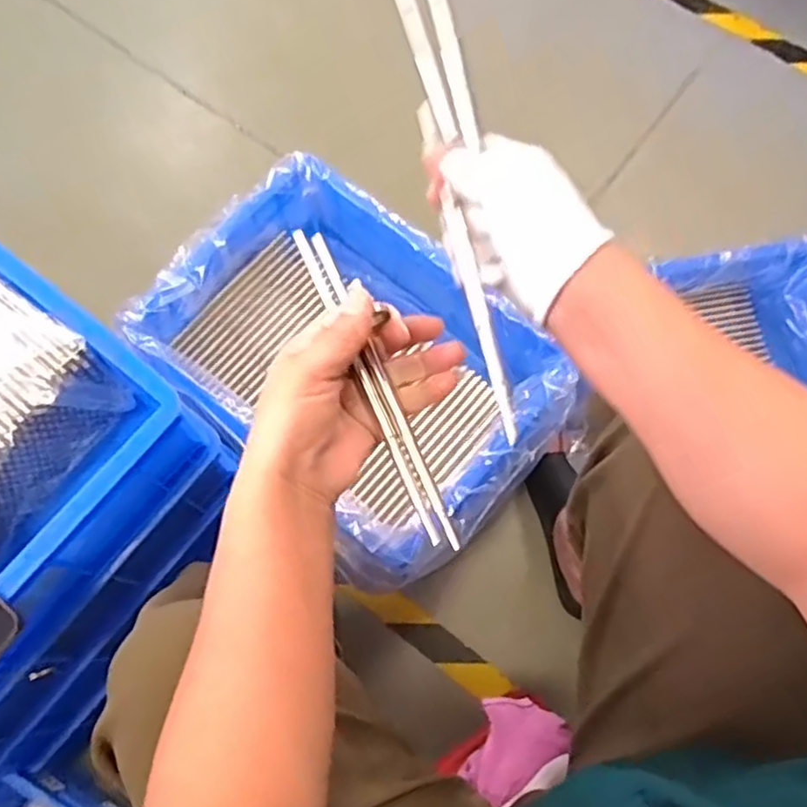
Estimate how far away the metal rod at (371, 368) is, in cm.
41.4
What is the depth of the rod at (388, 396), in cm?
41.3
